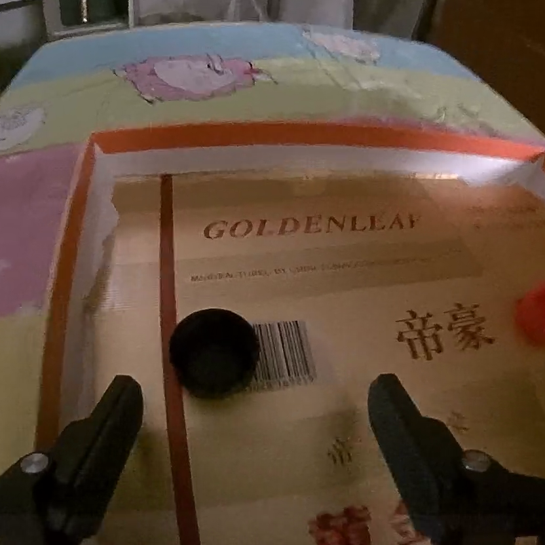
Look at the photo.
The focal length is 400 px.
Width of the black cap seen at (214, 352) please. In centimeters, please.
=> 2.9cm
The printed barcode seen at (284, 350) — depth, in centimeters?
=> 14.6cm
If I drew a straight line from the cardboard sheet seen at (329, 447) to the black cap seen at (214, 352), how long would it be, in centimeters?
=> 5.1cm
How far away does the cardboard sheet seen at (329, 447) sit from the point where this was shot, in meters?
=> 0.125m
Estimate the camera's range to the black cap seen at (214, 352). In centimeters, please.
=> 13.3cm
